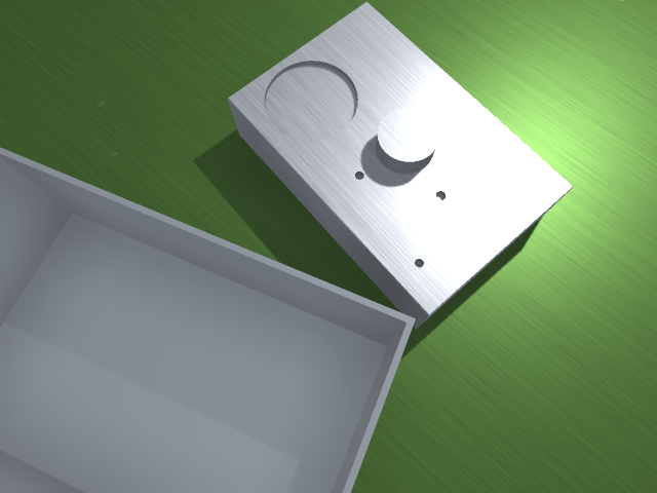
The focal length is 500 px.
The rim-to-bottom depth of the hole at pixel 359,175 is 0.4 centimetres.
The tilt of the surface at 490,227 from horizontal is 0°.
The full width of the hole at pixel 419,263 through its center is 0.4 centimetres.
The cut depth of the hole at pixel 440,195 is 0.3 centimetres.
